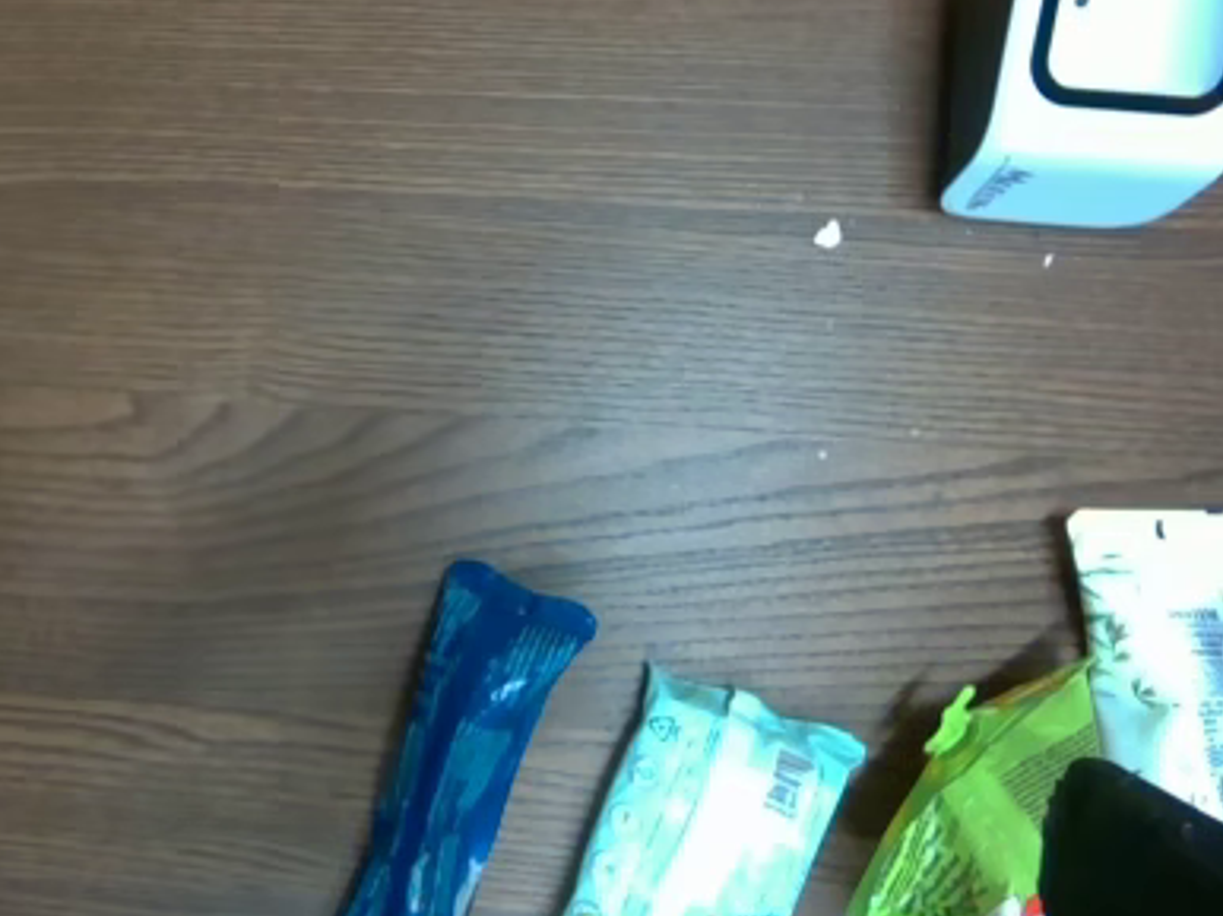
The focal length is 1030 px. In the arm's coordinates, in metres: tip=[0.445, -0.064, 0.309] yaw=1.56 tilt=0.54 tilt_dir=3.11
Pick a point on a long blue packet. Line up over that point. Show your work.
Long blue packet: pixel (514, 635)
Where the gripper would land: (472, 612)
Error right in the picture ≈ 0.016 m
Error up in the picture ≈ -0.007 m
Picture right, in the arm's axes = (cos(yaw), sin(yaw)) = (cos(1.56), sin(1.56)) = (0.011, 1.000)
Picture up, in the arm's axes = (-sin(yaw), cos(yaw)) = (-1.000, 0.011)
Move = error right × picture right + error up × picture up = 0.016 × (0.011, 1.000) + (-0.007) × (-1.000, 0.011) = (0.007, 0.016) m
Goal = tip + move = (0.445, -0.064) + (0.007, 0.016) = (0.452, -0.048) m
Length of the move = √(0.007² + 0.016²) = 0.017 m
Lined up already (within 0.02 m)? 0.017 < 0.02, so yes
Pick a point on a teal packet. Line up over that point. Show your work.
Teal packet: pixel (730, 778)
Where the gripper would land: (472, 612)
Error right in the picture ≈ 0.096 m
Error up in the picture ≈ -0.058 m
Picture right, in the arm's axes = (cos(yaw), sin(yaw)) = (cos(1.56), sin(1.56)) = (0.011, 1.000)
Picture up, in the arm's axes = (-sin(yaw), cos(yaw)) = (-1.000, 0.011)
Move = error right × picture right + error up × picture up = 0.096 × (0.011, 1.000) + (-0.058) × (-1.000, 0.011) = (0.059, 0.095) m
Goal = tip + move = (0.445, -0.064) + (0.059, 0.095) = (0.504, 0.031) m
Length of the move = √(0.059² + 0.095²) = 0.112 m
Lined up already (within 0.02 m)? 0.112 ≥ 0.02, so no
